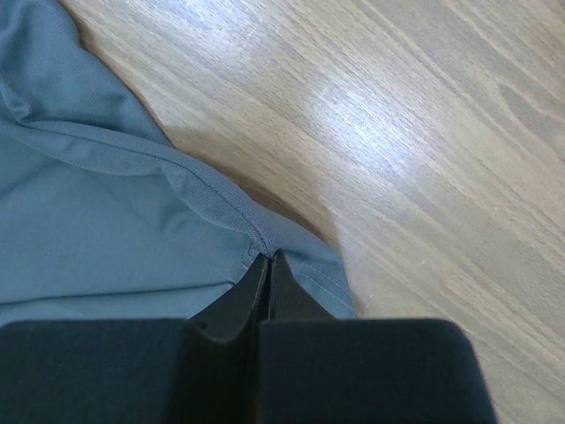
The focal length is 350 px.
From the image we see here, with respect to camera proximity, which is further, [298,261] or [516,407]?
[516,407]

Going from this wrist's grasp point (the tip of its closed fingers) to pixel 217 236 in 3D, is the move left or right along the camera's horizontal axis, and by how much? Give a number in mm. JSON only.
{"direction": "left", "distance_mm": 35}

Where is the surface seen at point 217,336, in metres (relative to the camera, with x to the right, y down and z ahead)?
(-0.008, 0.014, 0.040)

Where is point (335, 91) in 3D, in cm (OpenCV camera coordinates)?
(2.8, -6.8, 19.2)

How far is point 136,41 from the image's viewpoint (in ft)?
0.611

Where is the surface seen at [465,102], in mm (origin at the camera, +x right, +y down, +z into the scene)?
(101, -63, 193)

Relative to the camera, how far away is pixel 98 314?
232mm

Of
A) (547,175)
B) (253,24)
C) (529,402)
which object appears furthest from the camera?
(529,402)

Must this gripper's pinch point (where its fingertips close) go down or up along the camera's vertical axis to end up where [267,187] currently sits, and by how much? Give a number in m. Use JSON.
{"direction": "up", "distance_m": 0.035}

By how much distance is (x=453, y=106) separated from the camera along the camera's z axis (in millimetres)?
194

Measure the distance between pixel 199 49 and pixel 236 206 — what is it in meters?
0.088

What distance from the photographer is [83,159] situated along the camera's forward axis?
0.638 feet

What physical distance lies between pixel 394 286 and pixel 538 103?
13.5cm

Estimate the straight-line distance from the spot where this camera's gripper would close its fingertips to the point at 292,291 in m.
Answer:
0.051

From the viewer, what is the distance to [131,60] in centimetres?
18.9

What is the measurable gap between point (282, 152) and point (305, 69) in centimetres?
4.7

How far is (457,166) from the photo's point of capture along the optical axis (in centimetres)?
20.4

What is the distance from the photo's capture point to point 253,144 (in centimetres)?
20.2

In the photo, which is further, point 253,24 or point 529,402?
point 529,402

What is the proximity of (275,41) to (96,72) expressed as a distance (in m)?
0.097

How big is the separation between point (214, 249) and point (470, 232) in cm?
16.0

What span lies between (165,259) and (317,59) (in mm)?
151

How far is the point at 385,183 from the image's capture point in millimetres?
207

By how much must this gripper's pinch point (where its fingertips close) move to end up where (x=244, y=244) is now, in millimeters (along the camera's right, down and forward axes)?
(-19, -1, 60)

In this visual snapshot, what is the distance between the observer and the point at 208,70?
0.190 m

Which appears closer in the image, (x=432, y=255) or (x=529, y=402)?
(x=432, y=255)

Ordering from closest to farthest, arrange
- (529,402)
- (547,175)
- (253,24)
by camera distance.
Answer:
(253,24) < (547,175) < (529,402)
